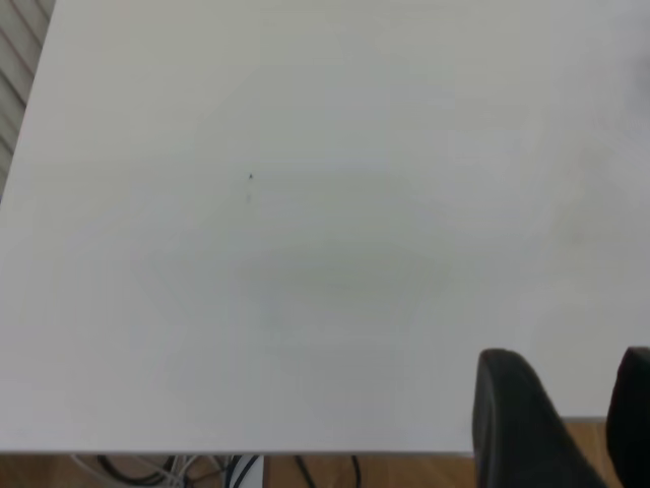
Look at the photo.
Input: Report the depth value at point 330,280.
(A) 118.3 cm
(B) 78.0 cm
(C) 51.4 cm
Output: C
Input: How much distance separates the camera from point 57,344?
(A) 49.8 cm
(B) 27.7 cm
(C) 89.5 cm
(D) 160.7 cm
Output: A
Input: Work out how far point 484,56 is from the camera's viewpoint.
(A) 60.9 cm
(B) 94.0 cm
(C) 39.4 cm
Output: A
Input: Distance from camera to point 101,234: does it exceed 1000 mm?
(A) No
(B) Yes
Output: A
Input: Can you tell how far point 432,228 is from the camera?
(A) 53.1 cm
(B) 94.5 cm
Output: A
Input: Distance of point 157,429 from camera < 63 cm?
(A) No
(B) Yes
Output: B
